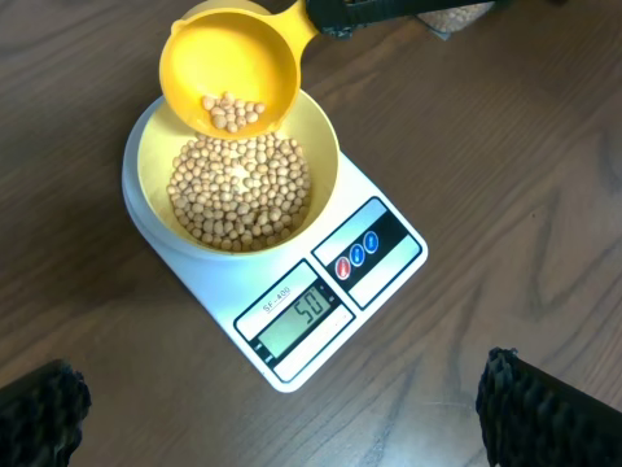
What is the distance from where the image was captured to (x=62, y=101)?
1.086ft

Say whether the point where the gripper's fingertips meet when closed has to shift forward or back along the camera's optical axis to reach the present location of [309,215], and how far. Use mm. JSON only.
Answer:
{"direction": "forward", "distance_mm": 175}

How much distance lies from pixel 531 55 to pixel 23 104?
0.457m

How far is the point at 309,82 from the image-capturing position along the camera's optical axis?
1.210 ft

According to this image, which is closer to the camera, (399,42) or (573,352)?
(573,352)

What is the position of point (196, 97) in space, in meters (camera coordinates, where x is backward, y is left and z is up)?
(-0.202, 0.056, 0.066)

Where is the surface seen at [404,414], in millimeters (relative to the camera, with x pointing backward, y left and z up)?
(-298, -65, -126)

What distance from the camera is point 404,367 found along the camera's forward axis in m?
0.308

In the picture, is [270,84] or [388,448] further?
[388,448]

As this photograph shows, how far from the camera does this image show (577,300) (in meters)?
0.343

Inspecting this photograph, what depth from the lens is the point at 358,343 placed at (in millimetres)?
308

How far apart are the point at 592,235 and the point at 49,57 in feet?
1.576

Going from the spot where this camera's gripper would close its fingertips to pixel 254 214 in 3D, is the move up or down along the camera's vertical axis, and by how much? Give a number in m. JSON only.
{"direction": "up", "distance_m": 0.046}

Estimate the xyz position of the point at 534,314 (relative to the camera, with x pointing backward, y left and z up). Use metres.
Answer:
(-0.335, -0.172, -0.062)

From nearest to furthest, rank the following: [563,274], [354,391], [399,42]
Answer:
[354,391]
[563,274]
[399,42]

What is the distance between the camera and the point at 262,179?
28.4cm

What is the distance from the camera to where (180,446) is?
0.270m

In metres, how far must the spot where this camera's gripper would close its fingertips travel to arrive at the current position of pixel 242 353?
0.209

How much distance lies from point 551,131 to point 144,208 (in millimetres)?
353

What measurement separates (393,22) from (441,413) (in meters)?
0.341

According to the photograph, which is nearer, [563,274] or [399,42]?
[563,274]

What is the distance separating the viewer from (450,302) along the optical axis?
0.327 meters

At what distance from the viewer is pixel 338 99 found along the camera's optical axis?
36.8cm

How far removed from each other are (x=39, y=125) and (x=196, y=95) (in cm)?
20.3

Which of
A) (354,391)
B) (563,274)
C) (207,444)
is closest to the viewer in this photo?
(207,444)

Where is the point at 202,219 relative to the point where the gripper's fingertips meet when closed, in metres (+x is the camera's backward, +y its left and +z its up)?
(-0.172, 0.062, 0.043)

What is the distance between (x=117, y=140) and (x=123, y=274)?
110mm
